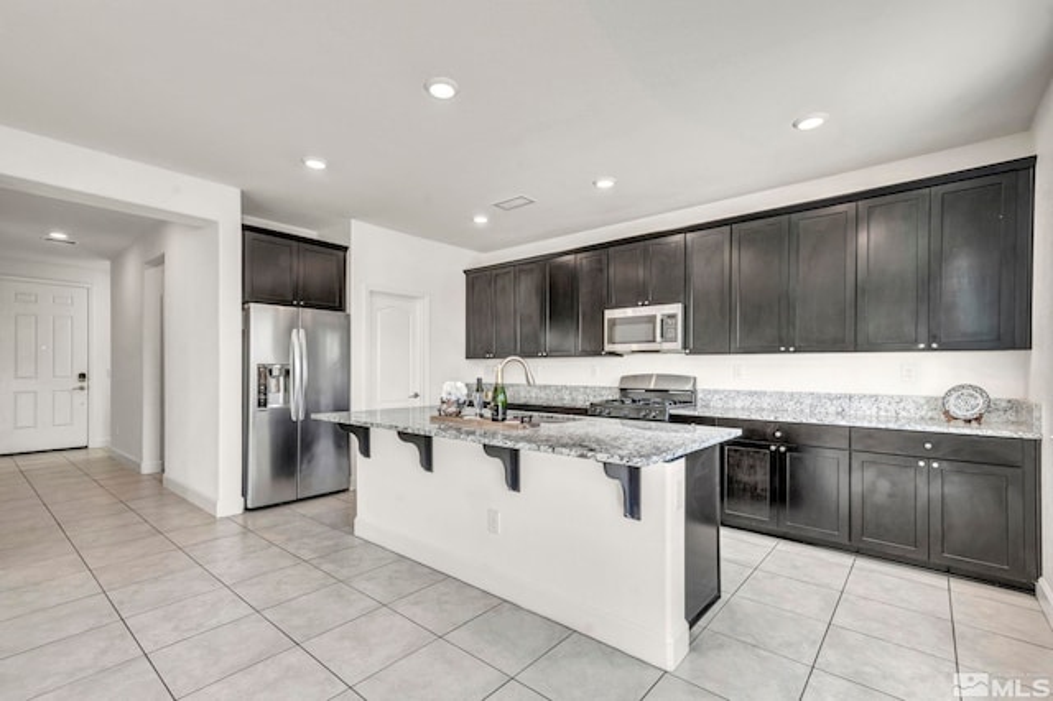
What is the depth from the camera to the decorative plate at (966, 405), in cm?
312.5
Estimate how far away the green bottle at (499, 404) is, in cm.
283.1
